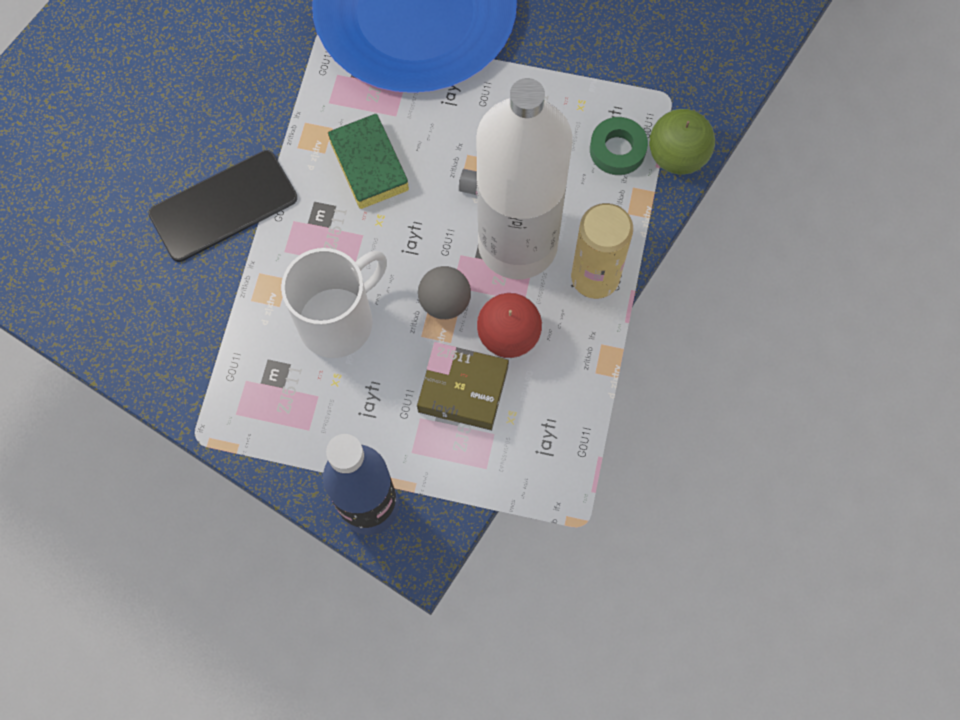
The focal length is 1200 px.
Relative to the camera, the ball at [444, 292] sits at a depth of 1.24m.
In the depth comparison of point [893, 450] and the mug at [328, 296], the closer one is the mug at [328, 296].
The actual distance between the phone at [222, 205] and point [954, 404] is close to 1.32m.
